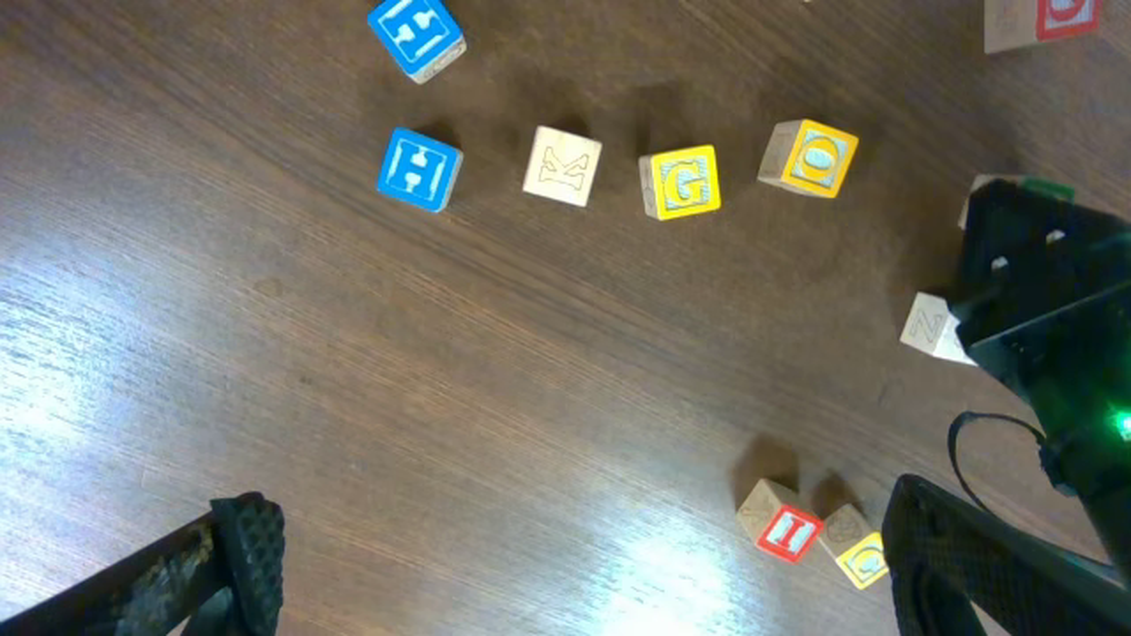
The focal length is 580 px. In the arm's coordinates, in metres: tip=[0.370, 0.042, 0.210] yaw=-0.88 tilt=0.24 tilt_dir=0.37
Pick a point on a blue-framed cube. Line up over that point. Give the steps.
Blue-framed cube: at (421, 159)
Going straight down, the gripper lands at: (533, 288)
Offset right in the picture ≈ -0.052 m
Offset up in the picture ≈ 0.065 m
Picture right, in the arm's axes = (cos(yaw), sin(yaw)) = (cos(-0.88), sin(-0.88)) = (0.637, -0.771)
Picture up, in the arm's axes = (-sin(yaw), cos(yaw)) = (0.771, 0.637)
Move = offset right · picture right + offset up · picture up = -0.052 · (0.637, -0.771) + 0.065 · (0.771, 0.637) = (0.017, 0.081) m
Target = tip + move = (0.370, 0.042) + (0.017, 0.081) = (0.387, 0.123) m
Length of the move = √(0.017² + 0.081²) = 0.083 m
Lined up already (within 0.02 m)? 0.083 ≥ 0.02, so no
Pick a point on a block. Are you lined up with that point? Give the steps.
Block: at (810, 151)
Going straight down, the gripper lands at: (533, 288)
Offset right in the picture ≈ 0.130 m
Offset up in the picture ≈ 0.072 m
Picture right, in the arm's axes = (cos(yaw), sin(yaw)) = (cos(-0.88), sin(-0.88)) = (0.637, -0.771)
Picture up, in the arm's axes = (-sin(yaw), cos(yaw)) = (0.771, 0.637)
Move = offset right · picture right + offset up · picture up = 0.130 · (0.637, -0.771) + 0.072 · (0.771, 0.637) = (0.138, -0.054) m
Target = tip + move = (0.370, 0.042) + (0.138, -0.054) = (0.508, -0.012) m
Length of the move = √(0.138² + (-0.054)²) = 0.148 m
Lined up (within 0.02 m)? 0.148 ≥ 0.02, so no
